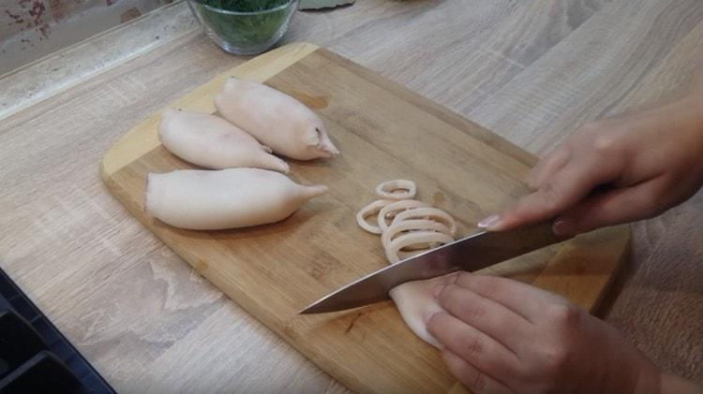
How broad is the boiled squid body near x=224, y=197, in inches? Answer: 1.7 in
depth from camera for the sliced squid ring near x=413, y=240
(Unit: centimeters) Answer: 72.6 cm
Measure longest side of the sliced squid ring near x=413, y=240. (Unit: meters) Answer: 0.051 m
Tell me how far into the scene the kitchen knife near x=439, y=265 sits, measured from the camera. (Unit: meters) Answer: 0.706 m
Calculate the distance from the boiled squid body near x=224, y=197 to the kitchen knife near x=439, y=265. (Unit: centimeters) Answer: 16.7 cm
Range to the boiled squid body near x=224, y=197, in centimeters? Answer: 72.9 cm
